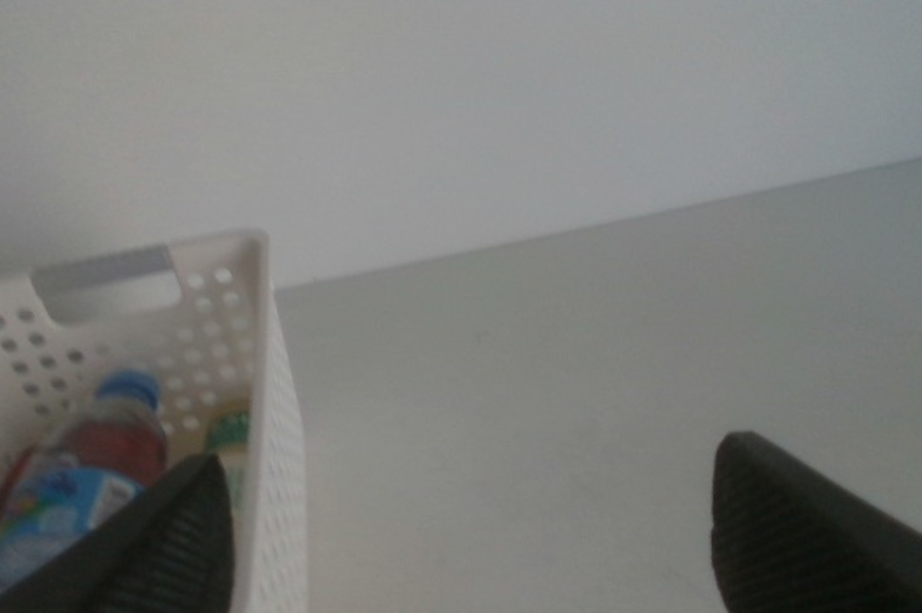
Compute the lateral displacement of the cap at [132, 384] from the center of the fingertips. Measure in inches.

7.1 inches to the left

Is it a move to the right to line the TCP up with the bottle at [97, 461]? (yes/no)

no

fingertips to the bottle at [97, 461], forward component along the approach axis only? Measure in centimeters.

around 21.8 centimeters

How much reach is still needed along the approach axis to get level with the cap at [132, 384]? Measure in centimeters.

around 29.5 centimeters

